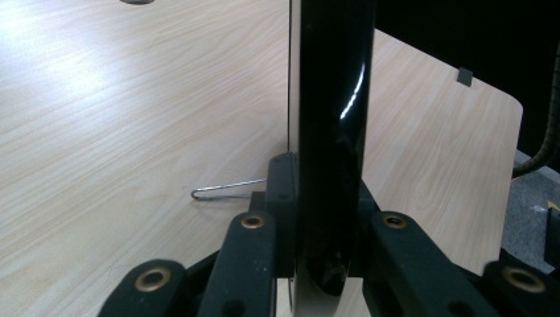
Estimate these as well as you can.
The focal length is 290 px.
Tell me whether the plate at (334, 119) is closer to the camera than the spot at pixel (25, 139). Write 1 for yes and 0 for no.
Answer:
1
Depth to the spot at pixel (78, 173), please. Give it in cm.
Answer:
Somewhere near 21.4 cm.
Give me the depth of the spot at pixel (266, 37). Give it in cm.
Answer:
Approximately 38.7 cm.
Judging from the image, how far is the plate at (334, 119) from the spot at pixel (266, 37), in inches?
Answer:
Around 14.4 in, point to point.
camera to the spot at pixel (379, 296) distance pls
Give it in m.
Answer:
Its depth is about 0.070 m.
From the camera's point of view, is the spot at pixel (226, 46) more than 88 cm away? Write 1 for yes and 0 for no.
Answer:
0
